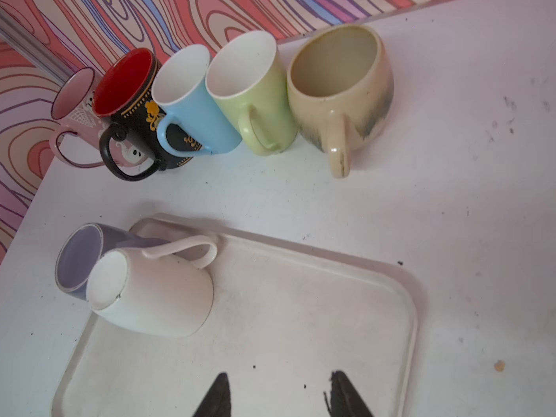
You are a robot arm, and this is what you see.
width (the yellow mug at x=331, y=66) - 91 millimeters
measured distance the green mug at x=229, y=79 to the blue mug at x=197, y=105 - 44 millimeters
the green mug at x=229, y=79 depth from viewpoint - 291 millimeters
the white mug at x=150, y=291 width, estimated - 78 millimeters
